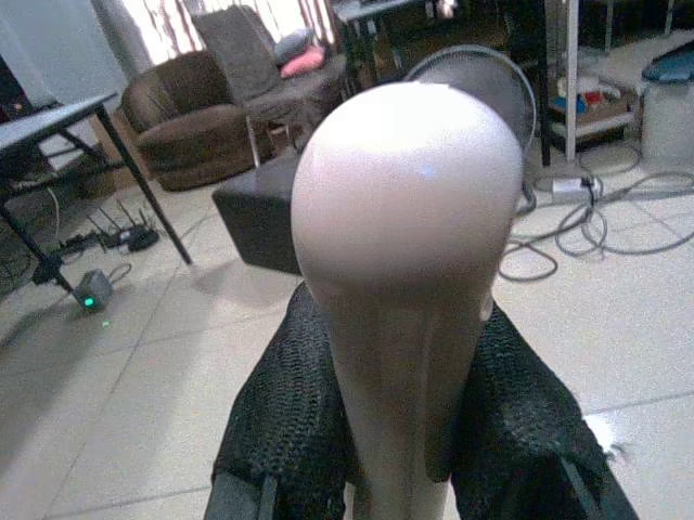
Prompt: Is pixel <611, 229> in excess of 2000 mm from the lens?
Response: No

Prompt: depth of pixel <378, 499>
Response: 74 mm

Prompt: What depth does the camera see pixel <320, 347> at?
Response: 64 mm

Prompt: Say which is more distant from the camera: pixel <442, 64> or pixel <633, 260>.
Response: Pixel <442, 64>

Prompt: distance from camera to pixel <651, 439>?
Response: 706 mm

Prompt: Kindly provide the distance between pixel <320, 347> and pixel <476, 381>.
Response: 23 mm

